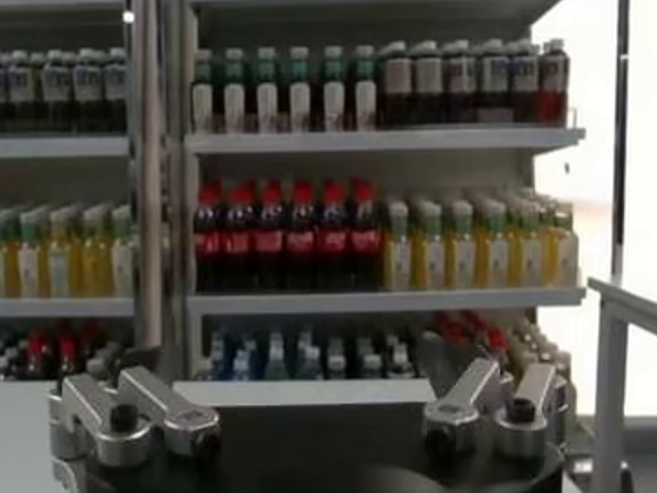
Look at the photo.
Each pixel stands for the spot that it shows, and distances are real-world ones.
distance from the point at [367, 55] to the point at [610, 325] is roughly 0.74 m
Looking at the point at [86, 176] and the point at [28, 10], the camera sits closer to the point at [28, 10].
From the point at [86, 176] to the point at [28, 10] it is 0.46 m.
